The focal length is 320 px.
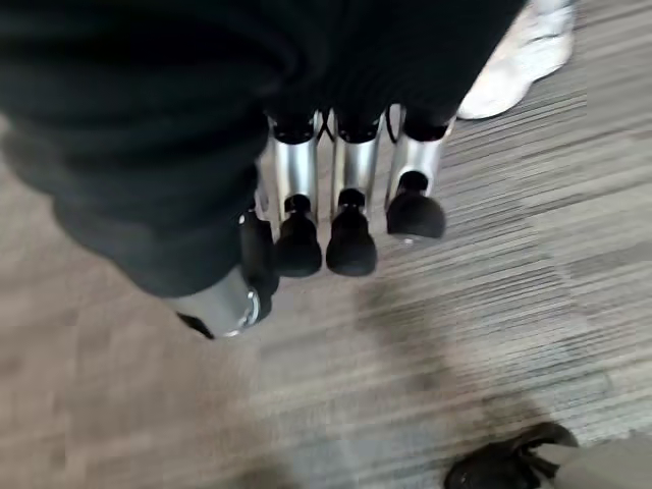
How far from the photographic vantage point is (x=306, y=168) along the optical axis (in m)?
0.119

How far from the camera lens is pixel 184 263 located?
0.088 m

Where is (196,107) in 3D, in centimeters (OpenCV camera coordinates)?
(-2.0, -2.6, 5.5)

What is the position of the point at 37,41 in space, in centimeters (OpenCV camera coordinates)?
(-4.2, -3.3, 4.8)

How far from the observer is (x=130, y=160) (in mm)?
63

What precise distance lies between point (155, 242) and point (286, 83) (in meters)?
0.050

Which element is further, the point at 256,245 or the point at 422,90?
the point at 256,245

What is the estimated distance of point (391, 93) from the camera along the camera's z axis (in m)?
0.079

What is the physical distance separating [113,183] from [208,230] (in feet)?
0.078

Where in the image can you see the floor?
(458, 337)

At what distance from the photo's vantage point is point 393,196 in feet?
0.363

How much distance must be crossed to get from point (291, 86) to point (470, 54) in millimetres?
39

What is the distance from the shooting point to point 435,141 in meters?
0.099

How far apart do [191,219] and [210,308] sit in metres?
0.035

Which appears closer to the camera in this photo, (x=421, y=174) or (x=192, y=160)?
(x=192, y=160)

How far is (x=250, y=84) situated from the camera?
0.186 ft

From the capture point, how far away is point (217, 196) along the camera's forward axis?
0.079 meters

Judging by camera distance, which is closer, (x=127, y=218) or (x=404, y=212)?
(x=127, y=218)
